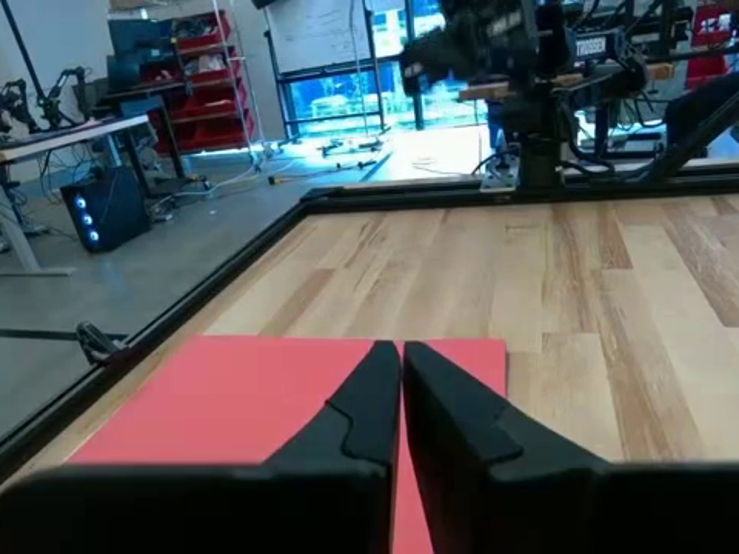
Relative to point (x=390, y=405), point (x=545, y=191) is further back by 0.61 meters.
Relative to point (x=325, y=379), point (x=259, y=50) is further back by 3.59 meters.
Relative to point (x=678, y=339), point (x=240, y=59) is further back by 3.66 meters.
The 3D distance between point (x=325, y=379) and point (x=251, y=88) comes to 4.21 meters.
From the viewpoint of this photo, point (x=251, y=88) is 4.15 meters away.
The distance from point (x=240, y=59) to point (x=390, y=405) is 4.45 meters.
